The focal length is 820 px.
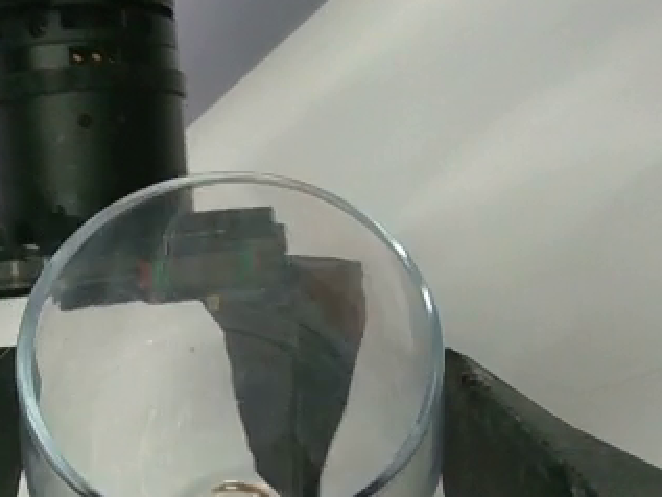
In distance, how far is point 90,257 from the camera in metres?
0.140

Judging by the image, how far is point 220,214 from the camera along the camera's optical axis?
151 millimetres

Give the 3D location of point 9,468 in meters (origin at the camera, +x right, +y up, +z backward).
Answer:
(-0.053, -0.036, -0.128)

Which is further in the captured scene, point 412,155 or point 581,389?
point 412,155

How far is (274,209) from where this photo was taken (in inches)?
5.99

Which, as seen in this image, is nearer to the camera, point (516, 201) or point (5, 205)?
point (5, 205)

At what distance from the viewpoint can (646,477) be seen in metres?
0.093

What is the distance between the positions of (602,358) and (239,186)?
0.612ft

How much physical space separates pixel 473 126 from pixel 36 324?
10.74 inches

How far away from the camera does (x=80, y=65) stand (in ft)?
0.681

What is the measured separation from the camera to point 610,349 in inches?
11.50

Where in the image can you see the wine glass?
[232, 458]

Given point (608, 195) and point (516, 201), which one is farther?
point (516, 201)

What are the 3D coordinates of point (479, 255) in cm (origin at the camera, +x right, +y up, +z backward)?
(5.9, -0.3, -34.2)

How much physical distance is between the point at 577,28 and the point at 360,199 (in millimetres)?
119

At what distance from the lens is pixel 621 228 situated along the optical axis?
307 millimetres

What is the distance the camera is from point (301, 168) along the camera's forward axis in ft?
1.431

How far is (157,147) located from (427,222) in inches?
6.75
